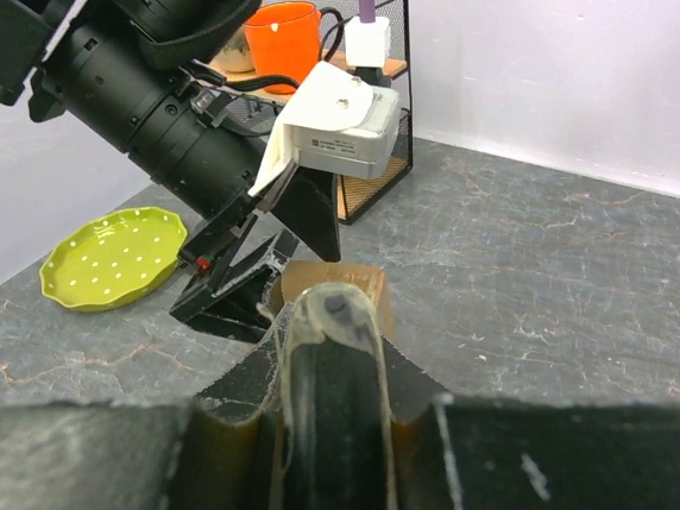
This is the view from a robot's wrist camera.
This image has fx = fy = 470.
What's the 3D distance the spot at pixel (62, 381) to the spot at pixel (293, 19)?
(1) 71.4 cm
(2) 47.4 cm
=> (2)
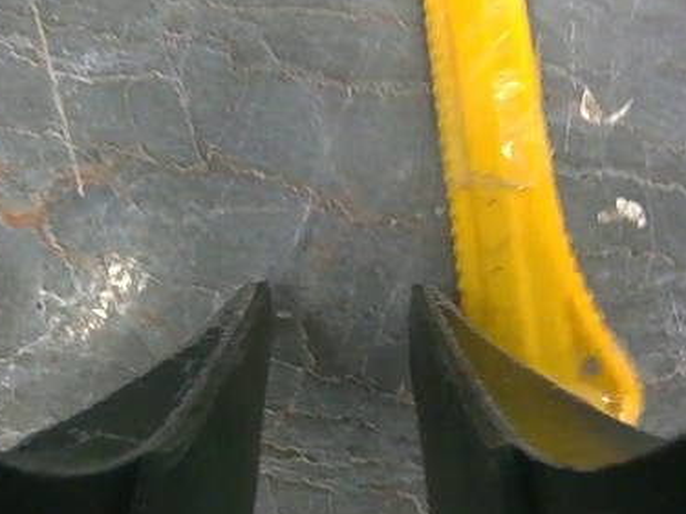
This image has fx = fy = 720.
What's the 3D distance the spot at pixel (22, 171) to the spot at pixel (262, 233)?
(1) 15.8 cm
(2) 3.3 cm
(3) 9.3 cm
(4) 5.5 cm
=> (4)
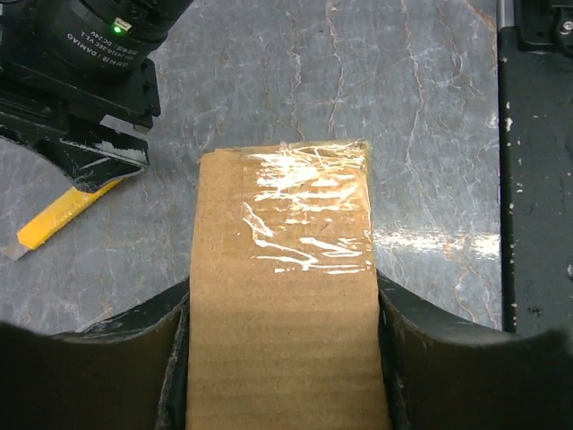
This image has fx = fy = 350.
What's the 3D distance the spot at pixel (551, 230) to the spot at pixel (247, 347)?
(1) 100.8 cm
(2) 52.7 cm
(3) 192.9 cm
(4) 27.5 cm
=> (4)
